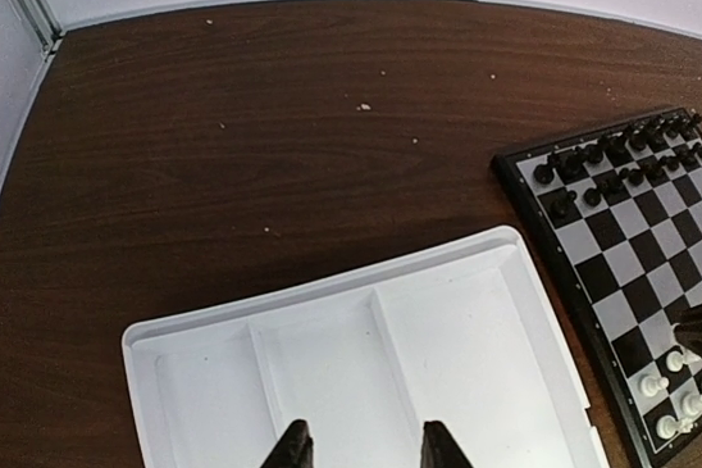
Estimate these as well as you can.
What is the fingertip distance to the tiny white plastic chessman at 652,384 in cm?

Roughly 27.6 cm.

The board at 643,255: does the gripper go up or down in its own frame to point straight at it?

Down.

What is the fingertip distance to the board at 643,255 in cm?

Roughly 31.4 cm.

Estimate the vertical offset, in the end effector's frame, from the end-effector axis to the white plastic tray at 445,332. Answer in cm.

Down 10.3 cm.

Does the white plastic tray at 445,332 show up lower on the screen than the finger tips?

No.

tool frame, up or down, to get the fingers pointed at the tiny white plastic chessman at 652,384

Down.

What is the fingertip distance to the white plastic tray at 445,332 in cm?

Roughly 20.1 cm.

